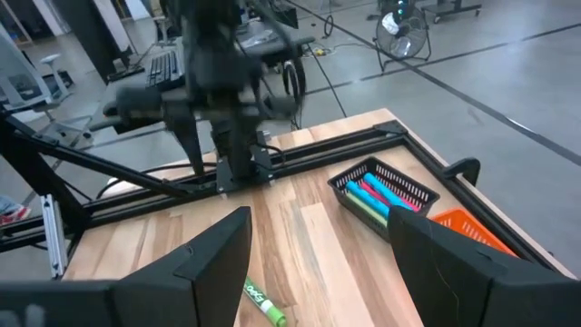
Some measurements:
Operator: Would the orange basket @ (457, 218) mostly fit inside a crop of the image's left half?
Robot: No.
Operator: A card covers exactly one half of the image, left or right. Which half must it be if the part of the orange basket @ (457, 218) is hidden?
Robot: Right.
